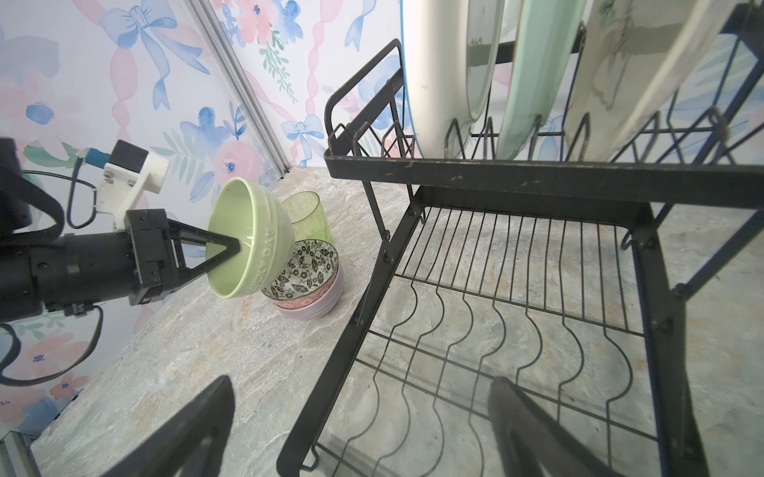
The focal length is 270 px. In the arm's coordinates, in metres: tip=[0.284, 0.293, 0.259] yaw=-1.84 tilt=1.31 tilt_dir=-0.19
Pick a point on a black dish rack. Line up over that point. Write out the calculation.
Black dish rack: pixel (513, 289)
Where the gripper would land: below the image
Gap right in the image ≈ 0.142 m
Gap up in the image ≈ 0.176 m
Image right, in the arm's axes = (cos(yaw), sin(yaw)) = (cos(-1.84), sin(-1.84)) = (-0.266, -0.964)
Image up, in the arm's axes = (-sin(yaw), cos(yaw)) = (0.964, -0.266)
Move = gap right * image right + gap up * image up = 0.142 * (-0.266, -0.964) + 0.176 * (0.964, -0.266) = (0.132, -0.184) m
Goal = tip + move = (0.284, 0.293) + (0.132, -0.184) = (0.416, 0.109) m
Distance to move = sqrt(0.132^2 + (-0.184)^2) = 0.226 m
Lined up to begin with (within 0.02 m)? 0.226 >= 0.02, so no
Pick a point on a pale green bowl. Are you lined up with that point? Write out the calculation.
Pale green bowl: pixel (234, 221)
Where the gripper would land: below the image
Gap right in the image ≈ -0.166 m
Gap up in the image ≈ 0.211 m
Image right, in the arm's axes = (cos(yaw), sin(yaw)) = (cos(-1.84), sin(-1.84)) = (-0.266, -0.964)
Image up, in the arm's axes = (-sin(yaw), cos(yaw)) = (0.964, -0.266)
Move = gap right * image right + gap up * image up = -0.166 * (-0.266, -0.964) + 0.211 * (0.964, -0.266) = (0.248, 0.104) m
Goal = tip + move = (0.284, 0.293) + (0.248, 0.104) = (0.532, 0.397) m
Distance to move = sqrt(0.248^2 + 0.104^2) = 0.269 m
Lined up (within 0.02 m)? 0.269 >= 0.02, so no
